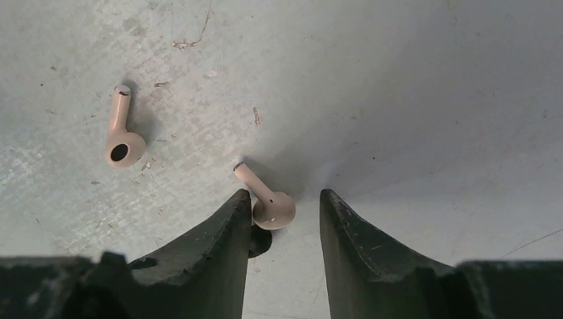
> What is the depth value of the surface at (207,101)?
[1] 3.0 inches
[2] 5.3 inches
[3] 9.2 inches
2
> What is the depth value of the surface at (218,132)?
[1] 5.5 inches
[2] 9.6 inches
1
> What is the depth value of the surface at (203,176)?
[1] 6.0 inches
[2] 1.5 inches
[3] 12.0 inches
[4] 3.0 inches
1
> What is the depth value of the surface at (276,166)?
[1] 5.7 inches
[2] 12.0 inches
1
